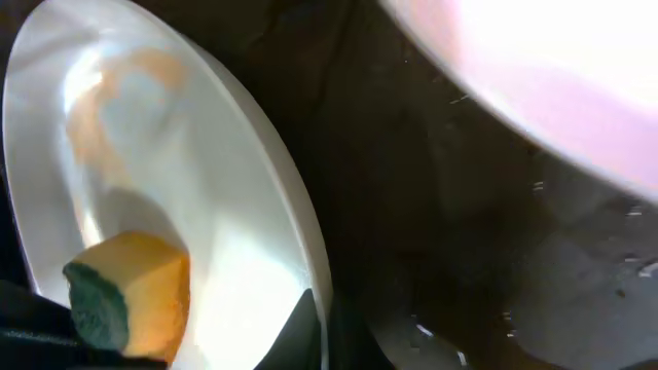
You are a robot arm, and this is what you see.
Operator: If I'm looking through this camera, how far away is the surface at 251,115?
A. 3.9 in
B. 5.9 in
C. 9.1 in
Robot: A. 3.9 in
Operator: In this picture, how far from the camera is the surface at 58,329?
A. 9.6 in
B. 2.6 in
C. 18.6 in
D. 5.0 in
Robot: D. 5.0 in
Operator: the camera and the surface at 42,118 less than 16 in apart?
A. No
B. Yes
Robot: B. Yes
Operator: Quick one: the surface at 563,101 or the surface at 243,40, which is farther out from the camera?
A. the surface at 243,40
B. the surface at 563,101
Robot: A. the surface at 243,40
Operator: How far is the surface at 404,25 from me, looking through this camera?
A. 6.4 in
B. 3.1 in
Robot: B. 3.1 in
